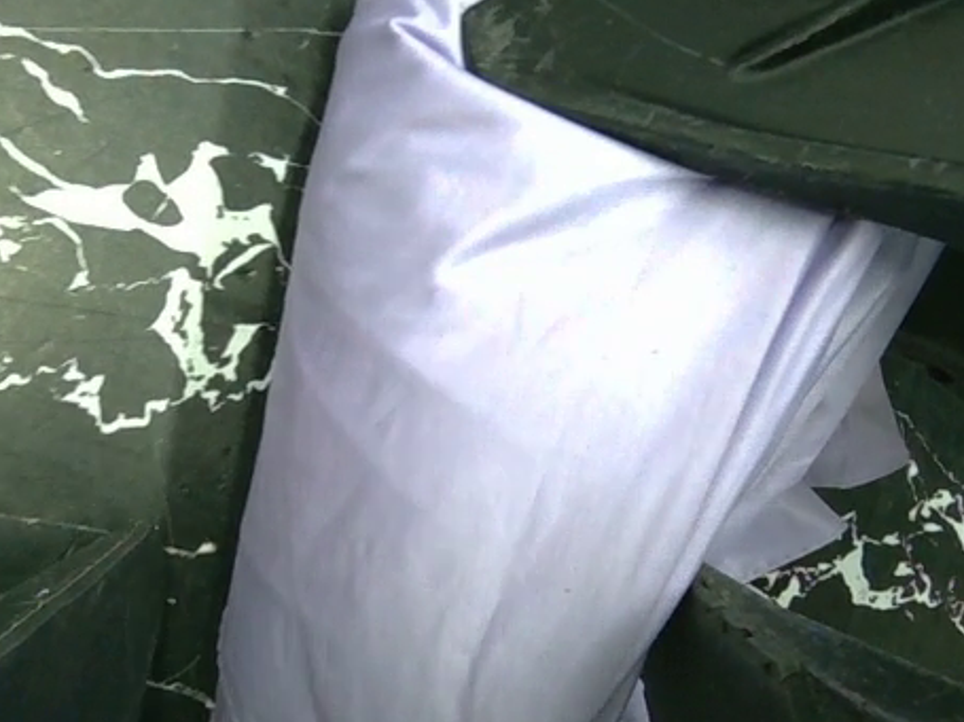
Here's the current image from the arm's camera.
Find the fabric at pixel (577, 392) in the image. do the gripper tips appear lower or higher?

lower

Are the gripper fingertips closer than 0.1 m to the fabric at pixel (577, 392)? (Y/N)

Y

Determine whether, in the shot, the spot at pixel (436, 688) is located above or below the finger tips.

below

